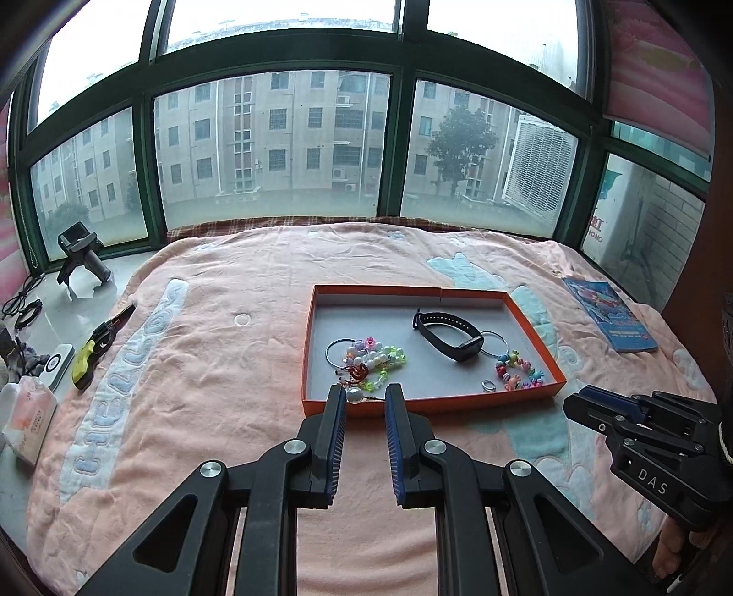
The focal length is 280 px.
Need the farther of pixel (336,496) and pixel (165,127) from the camera. Format: JSON
Answer:
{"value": "pixel (165,127)"}
How much deeper does pixel (316,133) sit in the image than pixel (236,361)? (Unit: cm) Format: JSON
Answer:
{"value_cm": 22.2}
What distance is pixel (423,300) from the camera at? (Unit: cm) Format: JSON
Answer:
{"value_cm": 40.7}
How much is the distance from pixel (319,126) to pixel (316,133)? (Unit: cm) Format: JSON
Answer:
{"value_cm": 1.8}
Find the depth of pixel (319,126). (Unit: cm) Format: JSON
Answer:
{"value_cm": 51.3}
